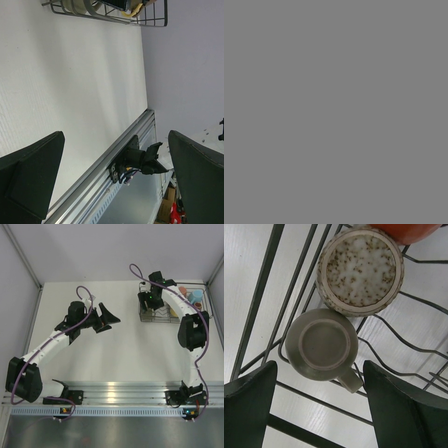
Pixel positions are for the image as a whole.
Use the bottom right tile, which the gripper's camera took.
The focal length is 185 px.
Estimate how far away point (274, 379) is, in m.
0.137
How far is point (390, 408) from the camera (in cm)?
9.1
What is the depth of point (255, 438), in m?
0.100
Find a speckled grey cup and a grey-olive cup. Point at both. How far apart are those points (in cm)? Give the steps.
Speckled grey cup: pixel (360, 269), depth ≈ 14.1 cm
Grey-olive cup: pixel (320, 343), depth ≈ 14.8 cm
Gap across the image ≈ 6.5 cm
Depth gap = 14.8 - 14.1 = 0.7 cm
Straight-line distance = √(gap across the image² + depth gap²) = √(6.5² + 0.7²) = 6.5 cm
